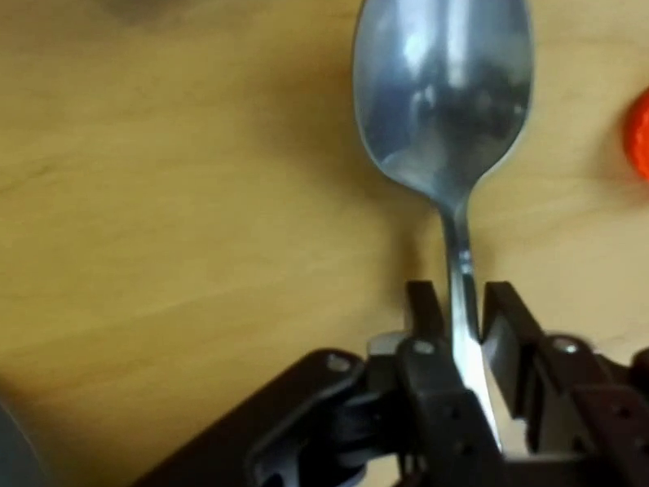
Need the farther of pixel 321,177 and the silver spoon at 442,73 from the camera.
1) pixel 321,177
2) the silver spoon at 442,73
1
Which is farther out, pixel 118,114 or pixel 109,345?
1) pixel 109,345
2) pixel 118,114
1
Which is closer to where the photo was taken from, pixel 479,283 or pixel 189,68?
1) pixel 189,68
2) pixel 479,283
1
